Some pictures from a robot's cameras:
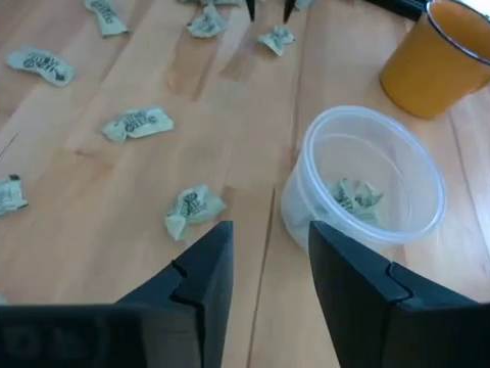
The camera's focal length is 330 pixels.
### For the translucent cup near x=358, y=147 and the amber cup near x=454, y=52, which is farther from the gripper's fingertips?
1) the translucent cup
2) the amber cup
2

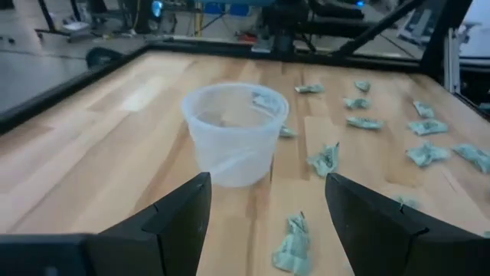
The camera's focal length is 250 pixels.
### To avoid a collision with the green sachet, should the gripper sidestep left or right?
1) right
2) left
2

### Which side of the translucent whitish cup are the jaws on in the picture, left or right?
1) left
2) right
2

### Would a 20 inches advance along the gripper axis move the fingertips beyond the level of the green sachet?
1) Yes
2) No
1

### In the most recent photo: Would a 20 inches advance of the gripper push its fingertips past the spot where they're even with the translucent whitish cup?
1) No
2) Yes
2

